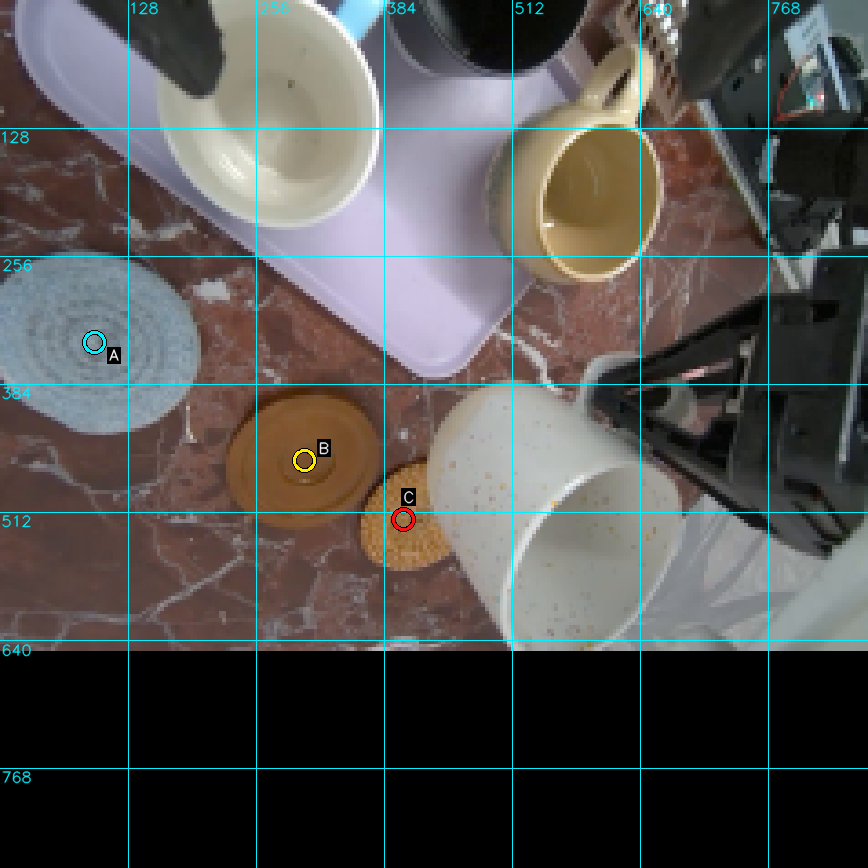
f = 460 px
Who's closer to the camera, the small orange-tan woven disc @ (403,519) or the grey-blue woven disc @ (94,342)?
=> The grey-blue woven disc.
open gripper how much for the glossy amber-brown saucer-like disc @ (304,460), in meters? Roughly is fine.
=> Roughly 0.11 m.
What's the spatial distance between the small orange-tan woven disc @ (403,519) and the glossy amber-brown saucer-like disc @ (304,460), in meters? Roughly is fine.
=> Roughly 0.11 m.
